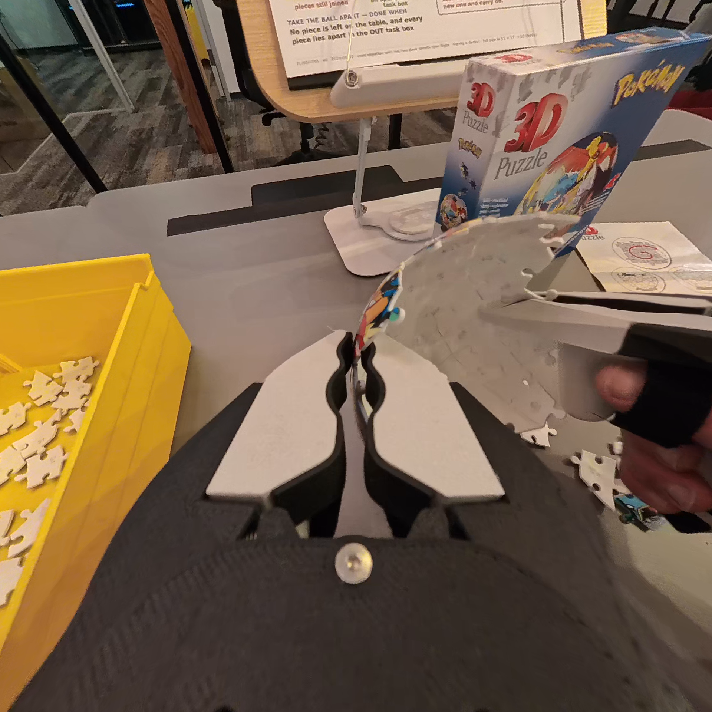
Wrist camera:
The distance from the camera to pixel (620, 592) is 18.7 cm.
Between pixel (530, 691) and pixel (325, 373), the one that comes first in depth is pixel (530, 691).
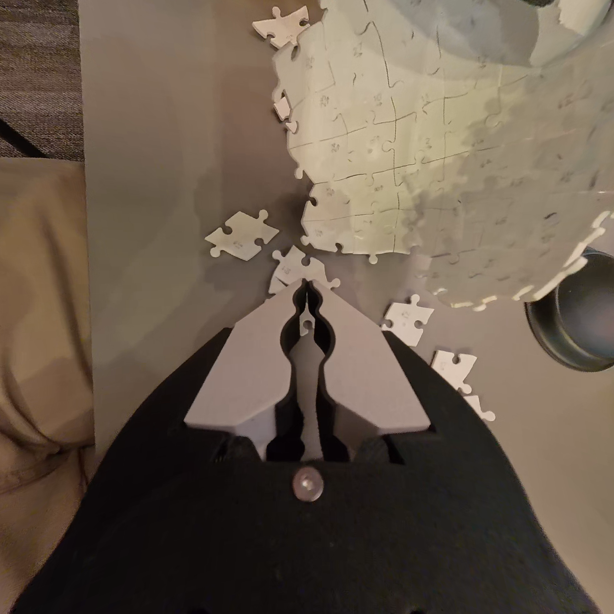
The distance from the camera to pixel (605, 601) is 16.3 cm.
Between pixel (397, 361) and pixel (193, 342), the one that comes first in depth is pixel (397, 361).
